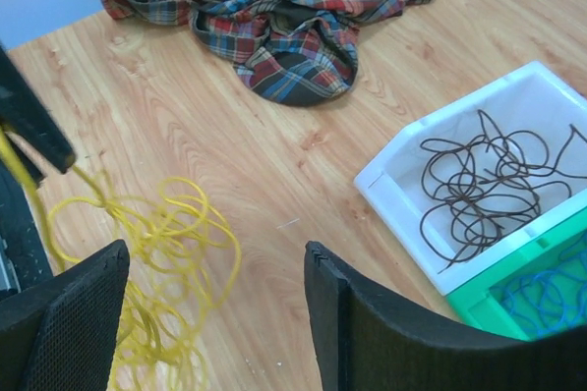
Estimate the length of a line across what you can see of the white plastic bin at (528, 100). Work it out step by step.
True size: about 12.2 cm
Edge pixels: (461, 98), (543, 231)
Apparent size = sqrt((543 - 461)^2 + (231 - 98)^2) = 156 px
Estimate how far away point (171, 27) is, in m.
0.529
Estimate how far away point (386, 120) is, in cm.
43.9
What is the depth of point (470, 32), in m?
0.487
